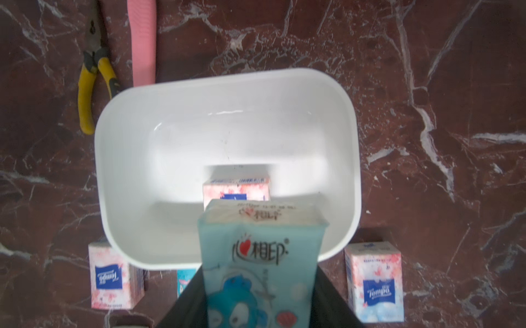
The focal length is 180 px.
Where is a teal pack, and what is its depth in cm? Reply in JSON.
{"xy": [260, 239], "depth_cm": 7.2}
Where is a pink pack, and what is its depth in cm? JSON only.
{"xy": [117, 279], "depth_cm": 22.1}
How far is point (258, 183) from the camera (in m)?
0.201
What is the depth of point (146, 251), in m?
0.190
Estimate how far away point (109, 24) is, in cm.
23.9
